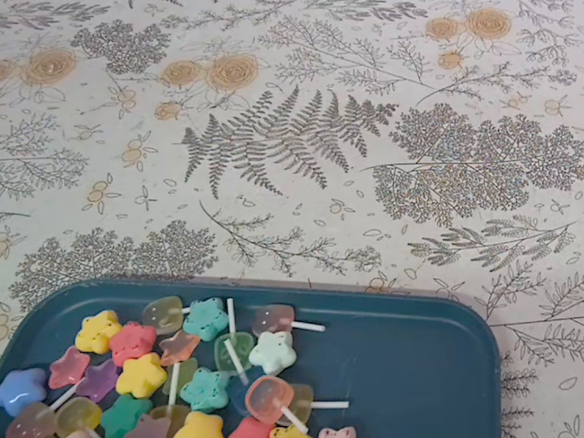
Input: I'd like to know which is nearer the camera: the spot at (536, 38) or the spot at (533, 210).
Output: the spot at (533, 210)
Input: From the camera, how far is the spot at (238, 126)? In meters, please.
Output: 0.459 metres
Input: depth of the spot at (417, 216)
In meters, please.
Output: 0.378 metres
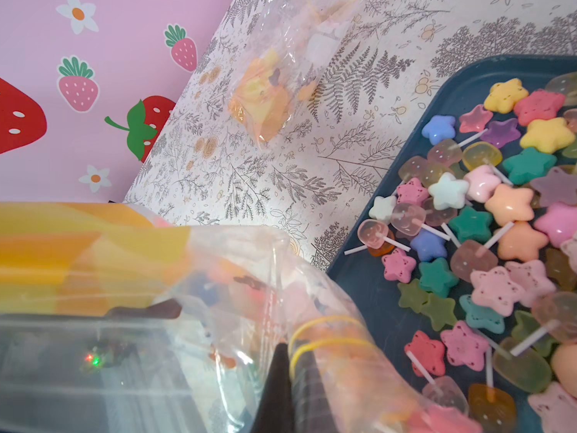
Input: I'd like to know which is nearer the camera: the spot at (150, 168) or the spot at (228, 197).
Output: the spot at (228, 197)
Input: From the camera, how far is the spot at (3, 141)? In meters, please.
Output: 0.515 metres
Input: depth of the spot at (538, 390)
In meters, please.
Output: 0.129 metres
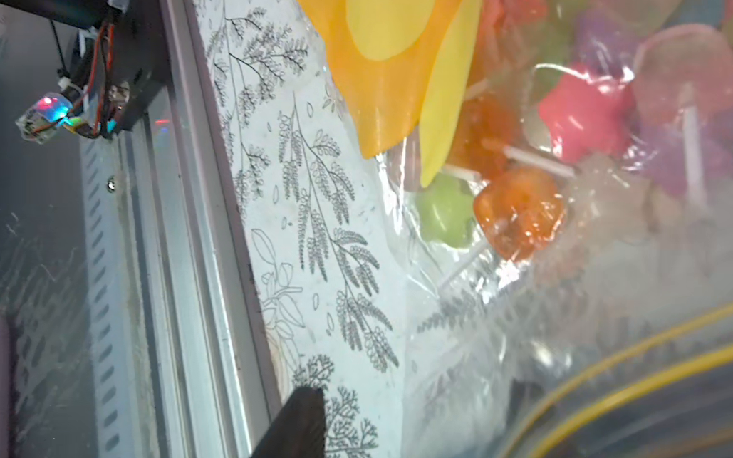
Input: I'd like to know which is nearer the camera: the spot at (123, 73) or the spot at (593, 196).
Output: the spot at (593, 196)
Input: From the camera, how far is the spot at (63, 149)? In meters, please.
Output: 0.376 metres
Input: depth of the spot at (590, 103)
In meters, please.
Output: 0.119 metres
